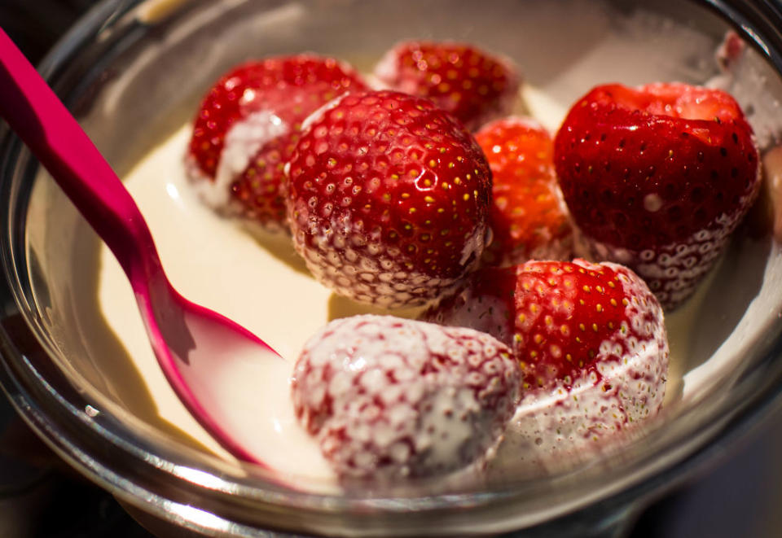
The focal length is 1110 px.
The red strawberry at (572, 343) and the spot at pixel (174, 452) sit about 5.5 cm from each other.
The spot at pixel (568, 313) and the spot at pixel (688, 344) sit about 2.6 cm from each other.
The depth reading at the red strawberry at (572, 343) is 15.1 cm.
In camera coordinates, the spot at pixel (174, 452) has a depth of 14.2 cm.
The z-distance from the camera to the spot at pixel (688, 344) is 16.8 cm.
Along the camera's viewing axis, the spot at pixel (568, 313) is 15.2 cm out.
